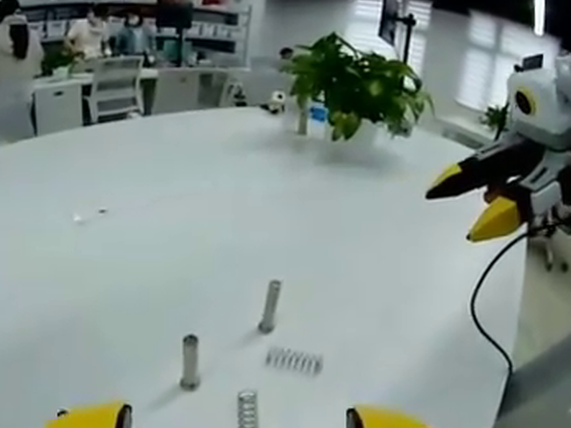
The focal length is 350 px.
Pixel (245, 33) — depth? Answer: Approx. 623.7 centimeters
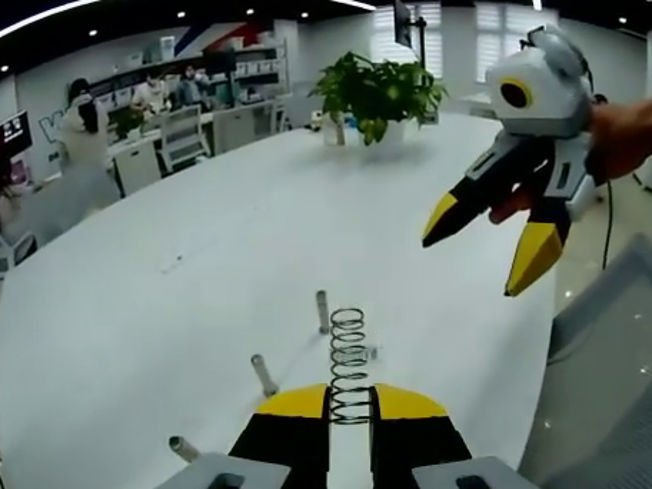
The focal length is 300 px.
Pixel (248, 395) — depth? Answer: Approx. 27.9 centimeters
